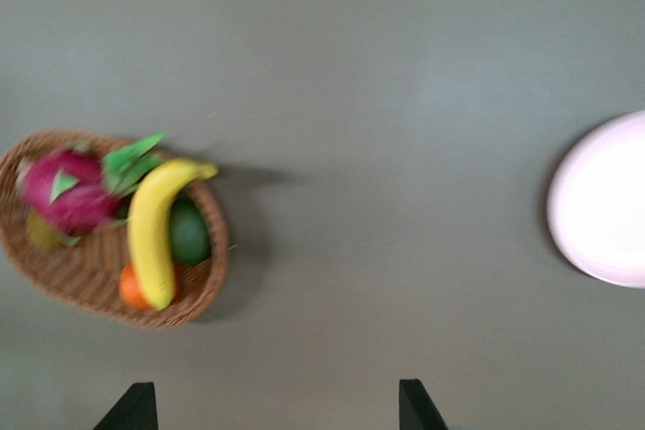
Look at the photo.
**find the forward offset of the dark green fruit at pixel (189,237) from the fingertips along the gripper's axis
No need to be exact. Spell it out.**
thirty-five centimetres

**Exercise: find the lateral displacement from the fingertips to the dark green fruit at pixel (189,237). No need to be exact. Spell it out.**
left by thirteen centimetres

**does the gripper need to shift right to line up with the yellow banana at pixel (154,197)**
no

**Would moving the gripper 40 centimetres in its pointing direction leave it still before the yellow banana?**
no

